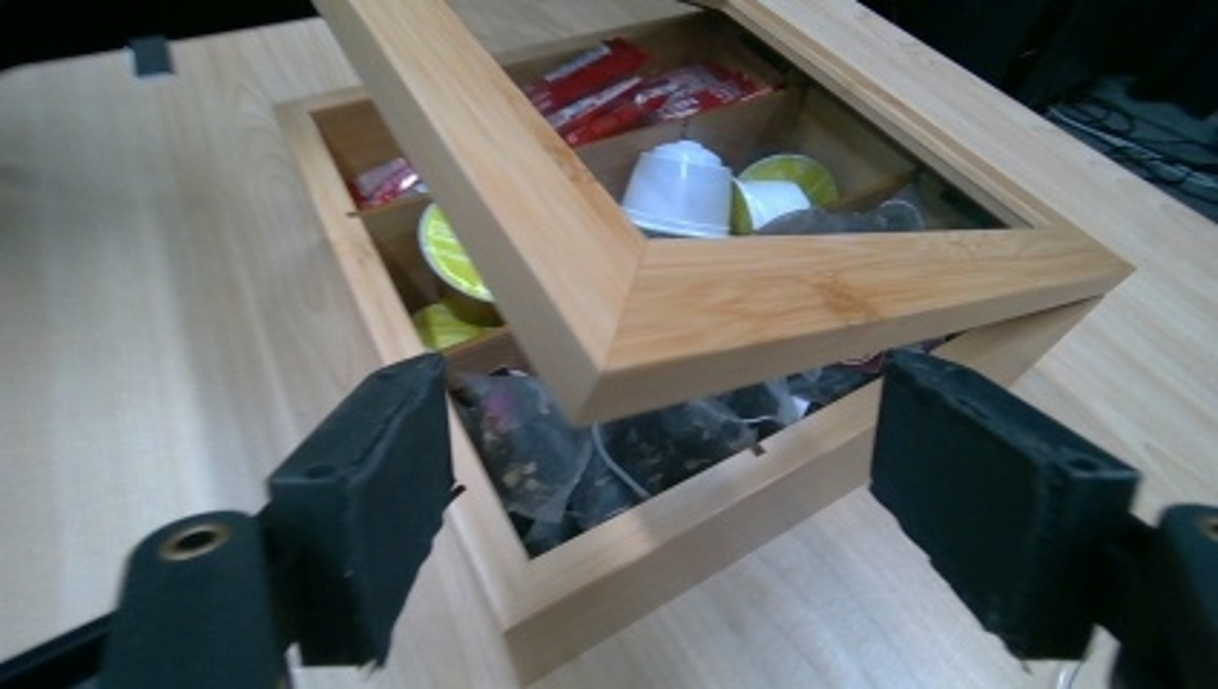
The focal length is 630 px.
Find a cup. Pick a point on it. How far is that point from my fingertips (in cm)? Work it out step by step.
Where the fingertips would meet: pixel (657, 380), depth ≈ 11.2 cm
Cup: pixel (679, 190), depth ≈ 24.0 cm
Forward = object depth − fingertip depth = 24.0 − 11.2 = 12.8 cm
Right of the fingertips ≈ 1.9 cm
Down from the fingertips ≈ -6.6 cm
Total distance = √(forward² + right² + down²) = √(12.8² + 1.9² + (-6.6)²) = 14.5 cm
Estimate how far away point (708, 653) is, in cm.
20.5
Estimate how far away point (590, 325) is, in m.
0.09
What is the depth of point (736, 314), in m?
0.10
